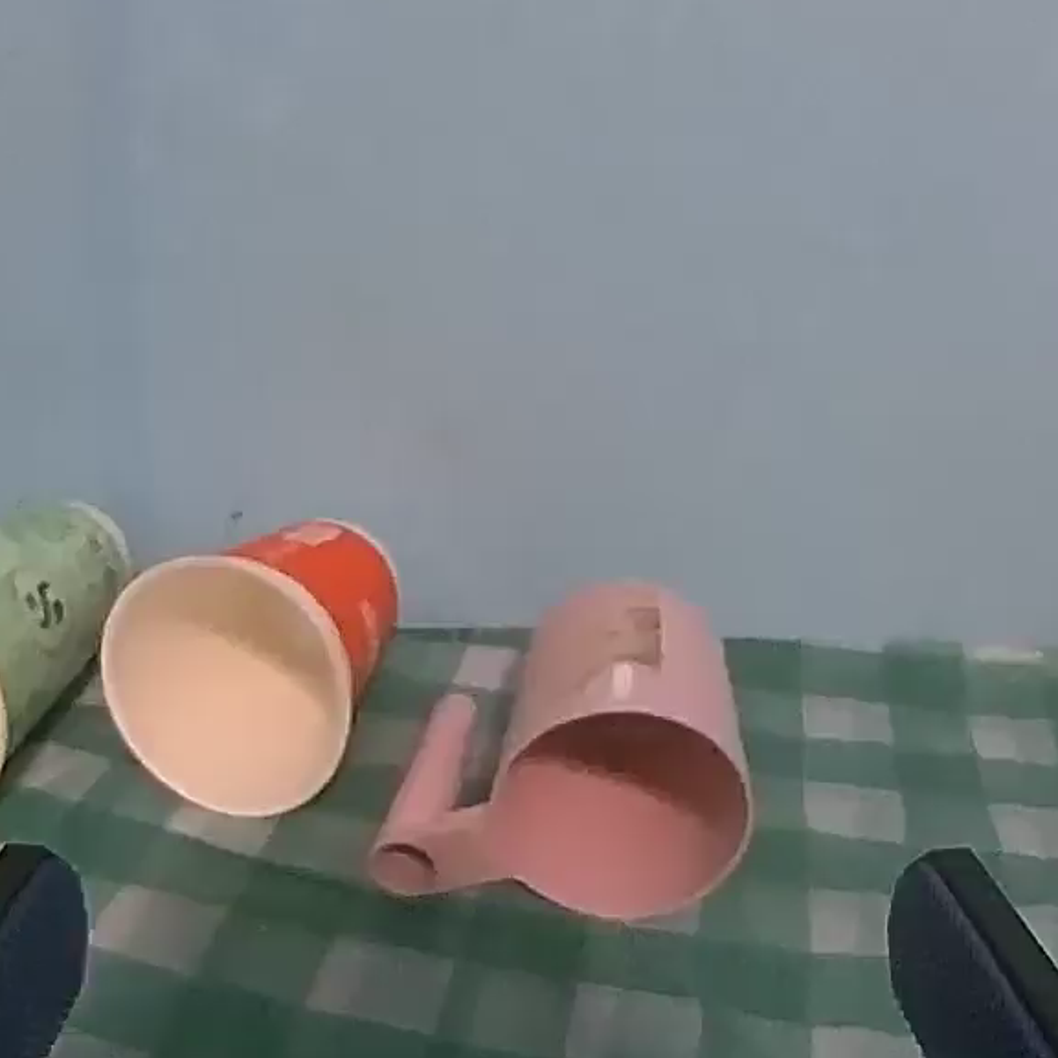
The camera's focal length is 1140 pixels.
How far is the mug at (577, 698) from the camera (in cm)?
36.0
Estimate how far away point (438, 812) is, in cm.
33.9
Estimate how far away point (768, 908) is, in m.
0.326
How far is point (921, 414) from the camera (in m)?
0.417
